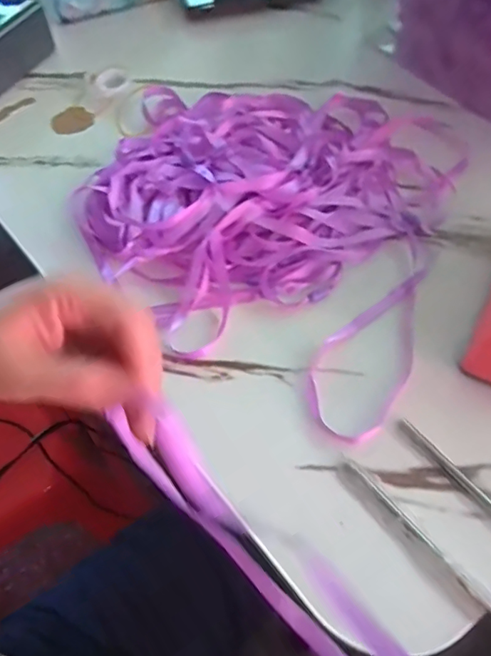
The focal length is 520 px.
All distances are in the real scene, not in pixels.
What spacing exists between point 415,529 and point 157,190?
34.3cm

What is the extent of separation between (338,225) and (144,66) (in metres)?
0.347

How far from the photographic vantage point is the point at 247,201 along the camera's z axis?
43.2cm

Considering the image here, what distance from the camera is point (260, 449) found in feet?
1.149

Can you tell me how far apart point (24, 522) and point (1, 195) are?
35.5 cm

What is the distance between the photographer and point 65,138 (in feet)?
1.768

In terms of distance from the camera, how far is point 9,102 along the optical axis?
0.572m

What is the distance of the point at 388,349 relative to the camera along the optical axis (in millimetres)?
394

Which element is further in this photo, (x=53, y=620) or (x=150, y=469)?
(x=53, y=620)

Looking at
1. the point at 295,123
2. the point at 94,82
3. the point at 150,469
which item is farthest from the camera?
the point at 94,82

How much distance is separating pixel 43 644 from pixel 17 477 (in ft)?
0.735

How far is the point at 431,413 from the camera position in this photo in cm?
36.2

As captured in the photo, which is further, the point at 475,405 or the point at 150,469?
the point at 475,405

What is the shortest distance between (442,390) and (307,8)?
1.585 ft

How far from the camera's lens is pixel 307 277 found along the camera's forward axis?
1.406ft

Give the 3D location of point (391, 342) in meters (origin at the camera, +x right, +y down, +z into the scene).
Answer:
(0.110, 0.013, 0.398)

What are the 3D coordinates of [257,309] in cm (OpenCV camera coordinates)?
(0.9, -1.2, 41.5)

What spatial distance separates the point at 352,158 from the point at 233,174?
11.4 centimetres

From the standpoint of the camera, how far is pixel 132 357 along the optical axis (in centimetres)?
22.9

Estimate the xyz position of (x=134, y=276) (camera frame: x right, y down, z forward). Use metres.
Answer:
(-0.090, -0.039, 0.431)

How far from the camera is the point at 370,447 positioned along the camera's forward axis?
0.346 meters

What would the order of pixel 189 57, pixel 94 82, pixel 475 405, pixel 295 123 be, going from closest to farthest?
pixel 475 405
pixel 295 123
pixel 94 82
pixel 189 57

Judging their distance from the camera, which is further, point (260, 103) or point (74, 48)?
point (74, 48)
